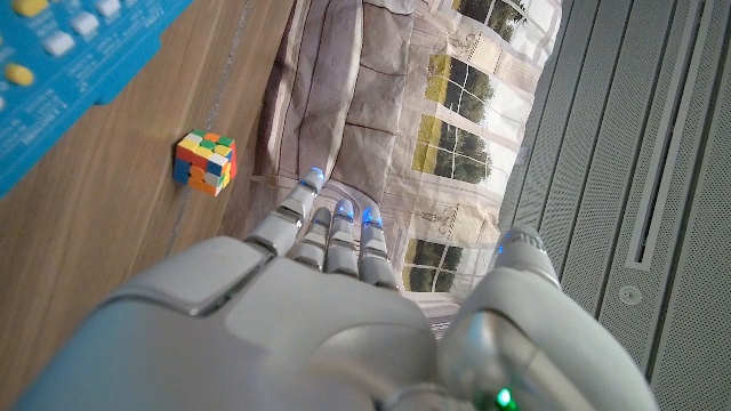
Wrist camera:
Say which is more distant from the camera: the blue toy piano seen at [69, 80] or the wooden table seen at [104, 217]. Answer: the wooden table
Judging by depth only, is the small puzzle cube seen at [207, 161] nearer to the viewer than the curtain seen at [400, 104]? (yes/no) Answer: yes
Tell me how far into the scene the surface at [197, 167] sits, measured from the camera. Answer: 33.0 cm
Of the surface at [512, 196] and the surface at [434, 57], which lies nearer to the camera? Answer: the surface at [434, 57]
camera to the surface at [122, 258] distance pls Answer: 28.9 cm
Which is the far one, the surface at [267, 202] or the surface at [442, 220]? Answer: the surface at [442, 220]
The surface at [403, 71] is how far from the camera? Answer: 76.7 cm
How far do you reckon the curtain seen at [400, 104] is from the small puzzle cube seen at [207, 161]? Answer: 55.1 cm
